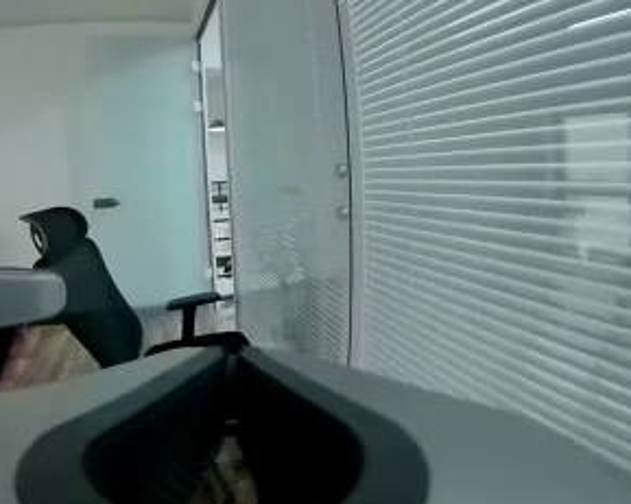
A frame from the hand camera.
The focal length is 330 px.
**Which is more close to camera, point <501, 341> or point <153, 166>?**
point <501, 341>

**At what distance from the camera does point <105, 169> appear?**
6.8 feet

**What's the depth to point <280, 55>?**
3.1 feet

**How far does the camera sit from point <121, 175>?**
7.0 feet

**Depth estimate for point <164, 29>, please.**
6.8 feet

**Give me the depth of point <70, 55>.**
5.8 feet

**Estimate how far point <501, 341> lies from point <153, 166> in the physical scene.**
8.0 feet

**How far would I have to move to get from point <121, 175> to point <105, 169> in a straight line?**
0.4 feet

